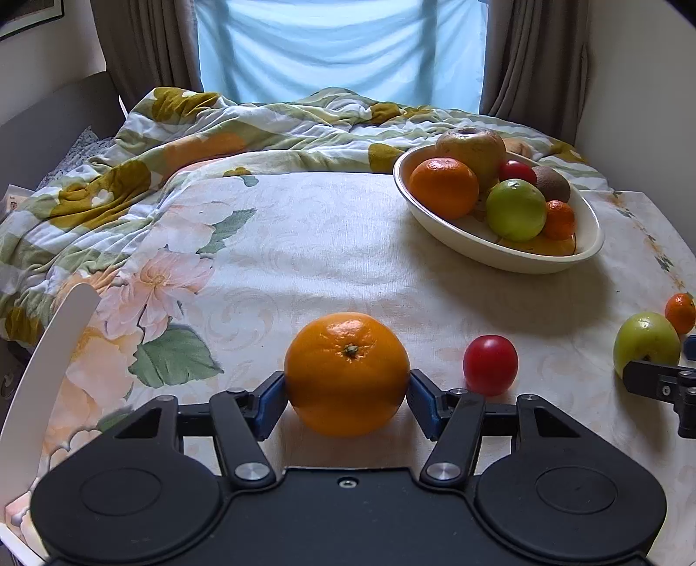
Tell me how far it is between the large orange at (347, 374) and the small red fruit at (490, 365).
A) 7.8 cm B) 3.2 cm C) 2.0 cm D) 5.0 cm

A

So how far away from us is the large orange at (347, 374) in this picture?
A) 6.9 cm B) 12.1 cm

B

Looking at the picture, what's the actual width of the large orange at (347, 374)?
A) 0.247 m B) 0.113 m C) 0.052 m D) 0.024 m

C

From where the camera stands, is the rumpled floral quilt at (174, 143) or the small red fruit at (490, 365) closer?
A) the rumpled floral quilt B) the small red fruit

B

